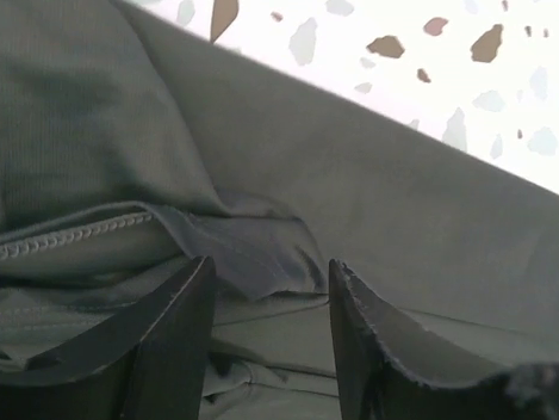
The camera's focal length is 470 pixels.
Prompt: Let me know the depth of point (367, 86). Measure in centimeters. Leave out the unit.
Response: 21.7

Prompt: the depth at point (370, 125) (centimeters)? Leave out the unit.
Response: 21.9

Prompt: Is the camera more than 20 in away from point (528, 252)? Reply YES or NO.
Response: NO

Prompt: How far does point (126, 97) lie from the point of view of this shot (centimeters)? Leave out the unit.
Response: 17.7

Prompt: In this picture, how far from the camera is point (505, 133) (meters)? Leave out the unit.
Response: 0.241

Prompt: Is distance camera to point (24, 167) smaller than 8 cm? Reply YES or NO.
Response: NO

